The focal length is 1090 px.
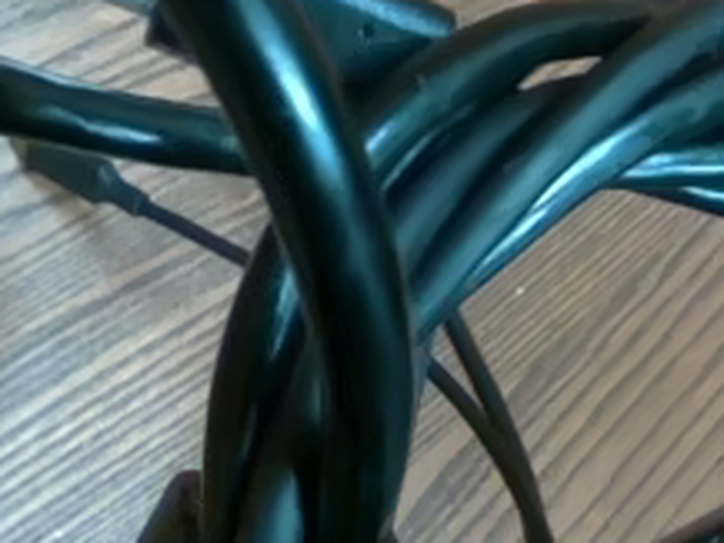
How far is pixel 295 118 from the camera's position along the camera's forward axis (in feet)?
0.206

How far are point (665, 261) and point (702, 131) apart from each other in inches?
11.79

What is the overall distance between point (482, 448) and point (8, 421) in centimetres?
14.4

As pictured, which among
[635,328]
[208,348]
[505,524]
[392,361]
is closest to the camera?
[392,361]

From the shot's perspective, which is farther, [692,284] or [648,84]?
[692,284]

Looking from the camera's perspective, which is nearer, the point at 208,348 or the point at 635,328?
the point at 208,348

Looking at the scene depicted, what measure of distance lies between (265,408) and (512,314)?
10.68 inches

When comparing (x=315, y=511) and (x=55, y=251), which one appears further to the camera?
(x=55, y=251)

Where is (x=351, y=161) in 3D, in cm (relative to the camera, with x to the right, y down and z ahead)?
(-0.1, -0.7, 6.6)

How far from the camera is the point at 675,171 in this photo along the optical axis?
0.093m

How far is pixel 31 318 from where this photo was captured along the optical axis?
267 mm

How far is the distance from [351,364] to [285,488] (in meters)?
0.013

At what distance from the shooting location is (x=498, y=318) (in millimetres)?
343

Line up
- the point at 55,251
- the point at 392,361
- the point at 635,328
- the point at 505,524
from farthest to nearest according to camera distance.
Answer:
the point at 635,328
the point at 505,524
the point at 55,251
the point at 392,361

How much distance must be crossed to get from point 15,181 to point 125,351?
0.170ft

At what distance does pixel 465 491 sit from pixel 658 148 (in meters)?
0.256

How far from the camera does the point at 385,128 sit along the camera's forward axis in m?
0.081

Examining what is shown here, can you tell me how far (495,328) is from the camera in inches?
13.50

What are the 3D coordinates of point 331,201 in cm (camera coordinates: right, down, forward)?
(-0.2, -0.4, 6.6)

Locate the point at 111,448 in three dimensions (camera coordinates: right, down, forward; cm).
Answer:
(-6.4, 4.4, 27.8)

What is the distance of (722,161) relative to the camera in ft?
0.310

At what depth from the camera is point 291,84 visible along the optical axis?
0.202 ft

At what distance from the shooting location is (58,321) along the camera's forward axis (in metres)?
0.271
